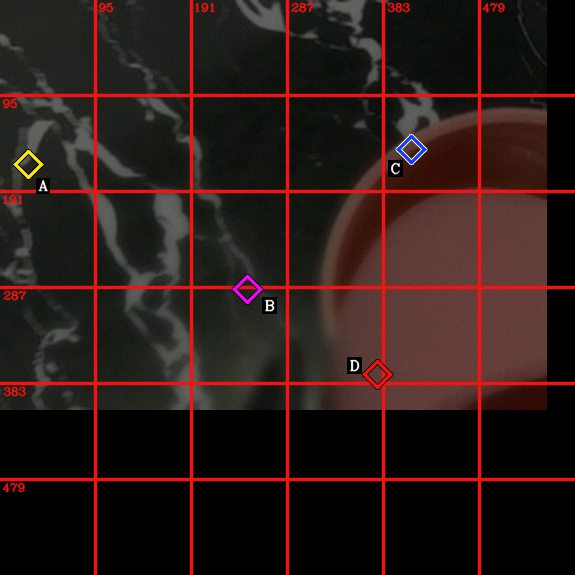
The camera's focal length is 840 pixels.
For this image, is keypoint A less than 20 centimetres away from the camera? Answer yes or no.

No

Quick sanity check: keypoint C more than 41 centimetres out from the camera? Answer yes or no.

No

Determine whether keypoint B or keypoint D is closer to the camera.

keypoint D

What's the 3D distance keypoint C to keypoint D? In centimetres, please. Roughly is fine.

9

